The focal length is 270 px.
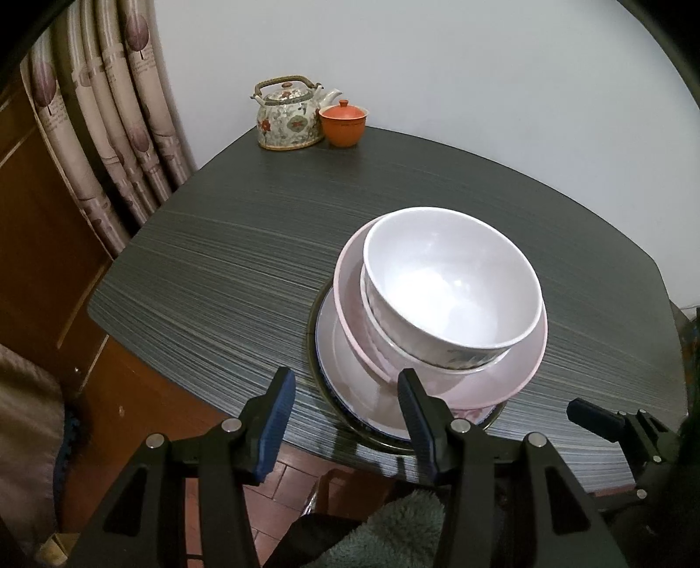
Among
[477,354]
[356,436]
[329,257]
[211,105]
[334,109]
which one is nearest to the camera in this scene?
[477,354]

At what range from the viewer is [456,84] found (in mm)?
356

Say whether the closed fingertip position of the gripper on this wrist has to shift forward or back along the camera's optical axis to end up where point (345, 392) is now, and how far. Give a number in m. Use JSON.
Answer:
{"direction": "forward", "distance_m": 0.053}

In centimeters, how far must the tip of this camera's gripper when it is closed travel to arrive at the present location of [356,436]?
10.1

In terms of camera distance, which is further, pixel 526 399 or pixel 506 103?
pixel 506 103

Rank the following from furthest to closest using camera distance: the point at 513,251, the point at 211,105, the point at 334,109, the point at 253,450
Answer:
the point at 211,105
the point at 334,109
the point at 513,251
the point at 253,450

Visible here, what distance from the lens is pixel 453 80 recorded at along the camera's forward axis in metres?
0.35

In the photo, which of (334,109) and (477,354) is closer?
(477,354)

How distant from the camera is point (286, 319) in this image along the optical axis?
25.2 cm

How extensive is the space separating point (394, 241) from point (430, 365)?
8.4 centimetres

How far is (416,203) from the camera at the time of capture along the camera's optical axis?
1.149ft

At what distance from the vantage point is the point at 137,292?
0.26 meters

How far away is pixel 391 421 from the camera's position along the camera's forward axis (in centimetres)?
17.1

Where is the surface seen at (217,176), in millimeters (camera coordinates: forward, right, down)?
(387, -220, -210)

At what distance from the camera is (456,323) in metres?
0.16

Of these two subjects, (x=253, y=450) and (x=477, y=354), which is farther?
(x=477, y=354)

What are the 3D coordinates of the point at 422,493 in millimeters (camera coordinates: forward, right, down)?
(173, 64, 161)

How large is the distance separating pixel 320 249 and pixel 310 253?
0.041 feet

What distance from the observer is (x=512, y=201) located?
37.6 centimetres

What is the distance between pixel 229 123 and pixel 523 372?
2.714 feet

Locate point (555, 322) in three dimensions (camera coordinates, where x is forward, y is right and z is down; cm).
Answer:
(25.5, 25.6, 2.8)

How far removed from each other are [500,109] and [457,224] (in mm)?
428

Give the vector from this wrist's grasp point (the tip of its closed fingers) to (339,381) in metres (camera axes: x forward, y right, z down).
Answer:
(0.058, -0.005, 0.024)

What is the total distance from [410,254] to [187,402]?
893 mm

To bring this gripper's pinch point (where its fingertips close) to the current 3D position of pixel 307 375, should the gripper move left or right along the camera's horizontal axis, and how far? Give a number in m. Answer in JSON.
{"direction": "left", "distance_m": 0.033}

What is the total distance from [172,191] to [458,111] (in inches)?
35.16

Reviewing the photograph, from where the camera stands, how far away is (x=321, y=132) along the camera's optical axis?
0.44 meters
